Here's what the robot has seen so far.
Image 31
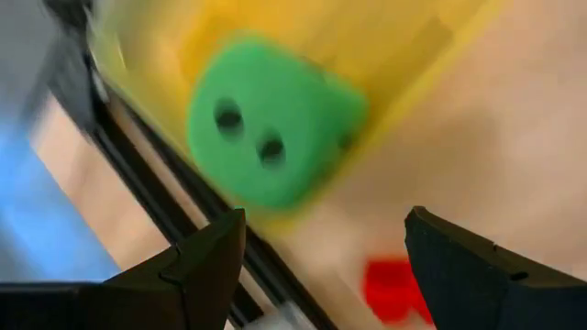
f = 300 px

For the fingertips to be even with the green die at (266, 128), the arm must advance 61 millimetres.
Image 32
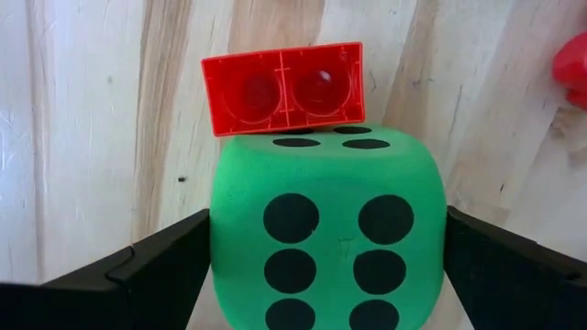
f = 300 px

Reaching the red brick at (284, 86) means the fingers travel 15 millimetres left, 46 millimetres up and 22 millimetres forward.
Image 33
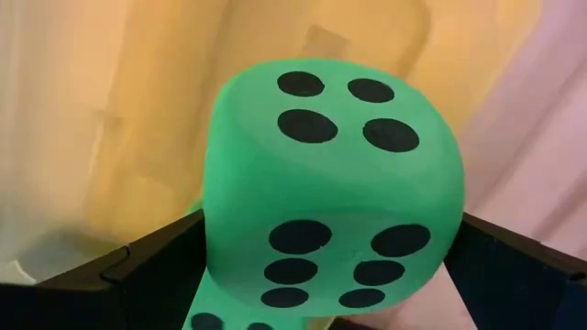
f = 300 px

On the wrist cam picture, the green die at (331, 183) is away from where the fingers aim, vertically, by 26 millimetres up.
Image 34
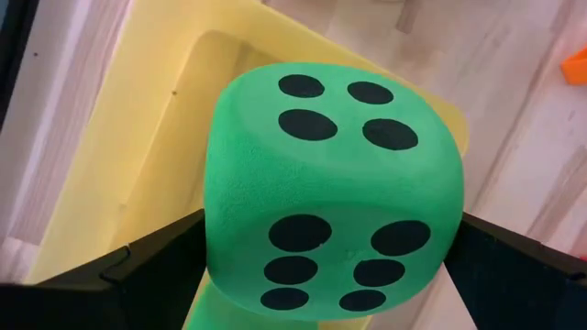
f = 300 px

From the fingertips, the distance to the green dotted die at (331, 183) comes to 38 millimetres.
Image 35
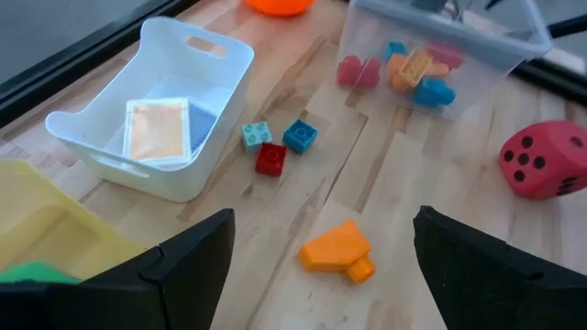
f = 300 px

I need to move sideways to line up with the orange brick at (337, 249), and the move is 30 millimetres right.
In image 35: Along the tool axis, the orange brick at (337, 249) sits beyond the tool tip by 150 millimetres.
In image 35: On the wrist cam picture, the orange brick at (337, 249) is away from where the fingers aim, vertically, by 120 millimetres down.
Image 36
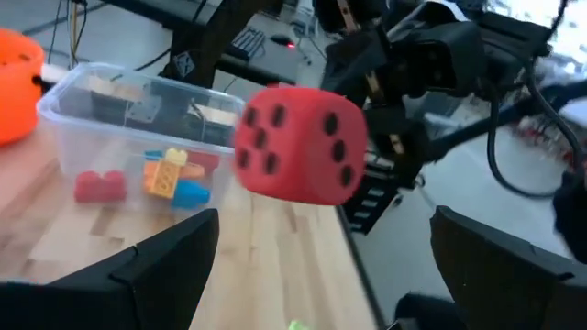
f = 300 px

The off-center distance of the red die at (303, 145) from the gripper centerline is 6 millimetres left.
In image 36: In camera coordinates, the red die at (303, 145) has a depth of 188 millimetres.
